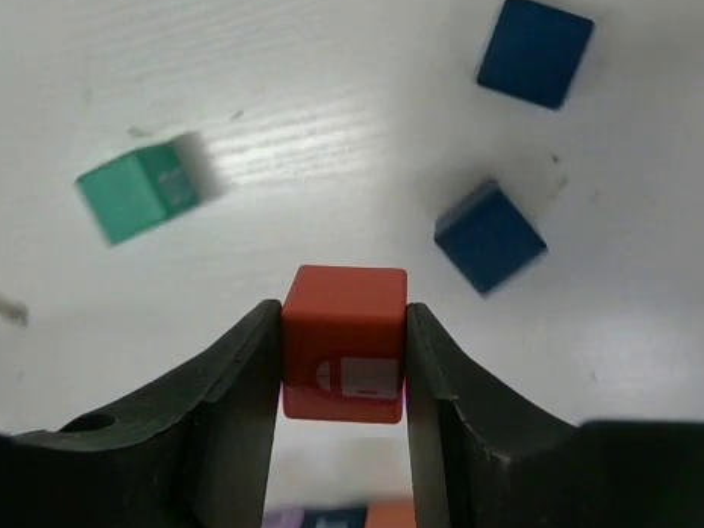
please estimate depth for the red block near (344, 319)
Close to 13.3 cm.

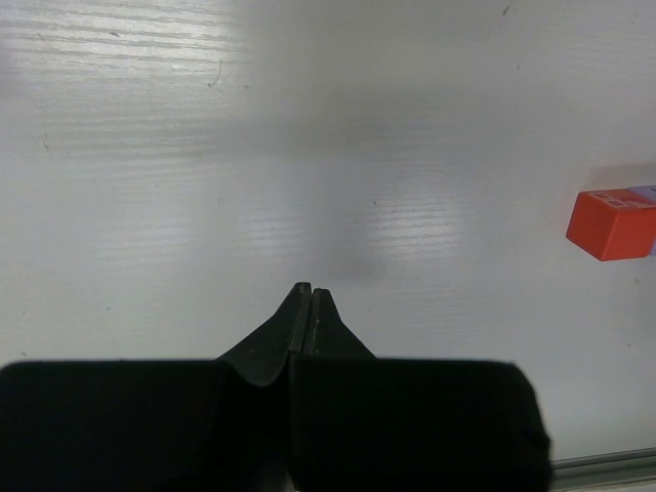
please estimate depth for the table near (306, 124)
Close to 18.8 cm.

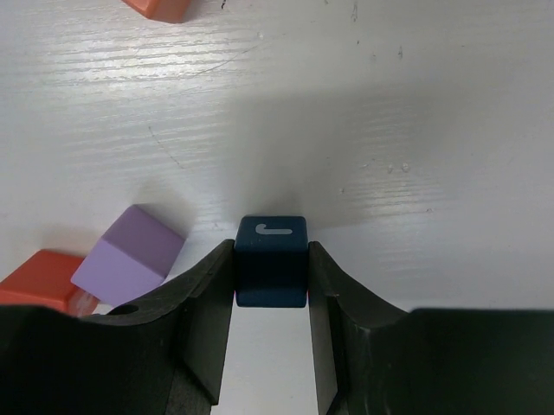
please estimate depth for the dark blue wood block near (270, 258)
Close to 13.2 cm.

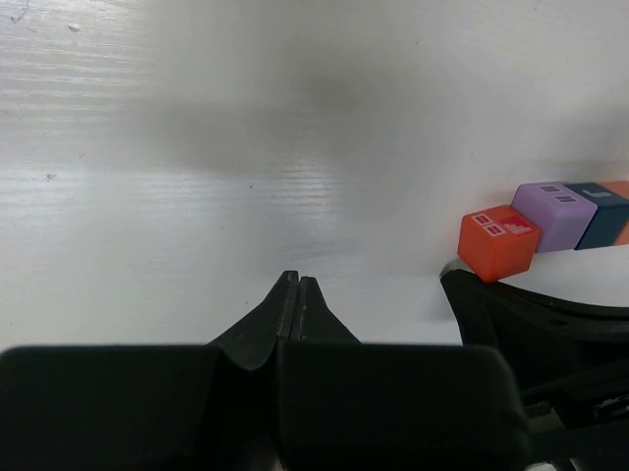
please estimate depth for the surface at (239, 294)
Close to 20.8 cm.

